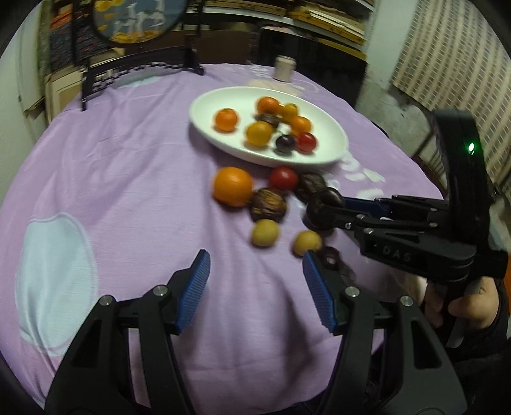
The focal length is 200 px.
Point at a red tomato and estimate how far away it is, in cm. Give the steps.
Pixel: (283, 177)
Edges: (270, 174), (297, 183)
Apparent size = √((297 − 270)² + (183 − 174)²) = 28 px
Real size ≈ 3.1 cm
Distance from the camera = focal length × real size / apparent size = 200 × 3.1 / 28 = 22.1 cm
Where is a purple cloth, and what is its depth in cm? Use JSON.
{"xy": [109, 206], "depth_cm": 16.2}
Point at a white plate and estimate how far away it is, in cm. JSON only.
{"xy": [240, 98], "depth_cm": 34.8}
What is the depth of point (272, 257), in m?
0.17
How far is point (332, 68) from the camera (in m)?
1.15
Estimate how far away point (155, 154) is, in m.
0.23
